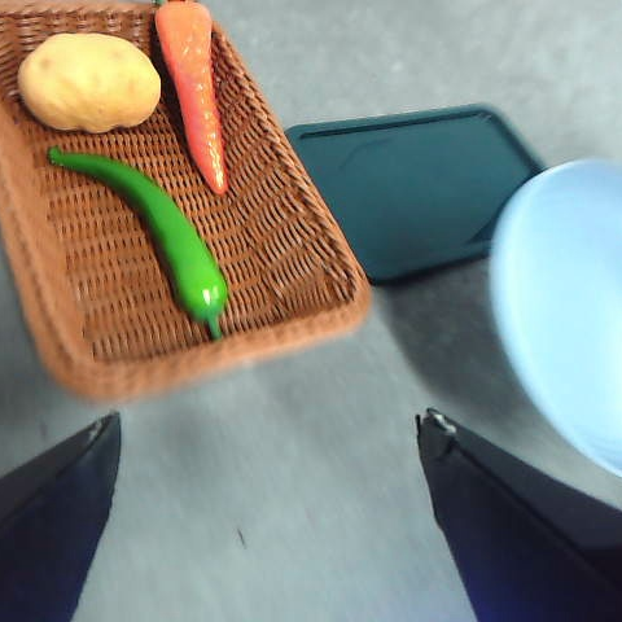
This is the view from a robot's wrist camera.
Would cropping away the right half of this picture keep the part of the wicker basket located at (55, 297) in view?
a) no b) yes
b)
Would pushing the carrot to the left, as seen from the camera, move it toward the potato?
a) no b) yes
b)
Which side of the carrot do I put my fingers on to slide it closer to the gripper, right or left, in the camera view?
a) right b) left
b)
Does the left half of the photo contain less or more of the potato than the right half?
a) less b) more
b)
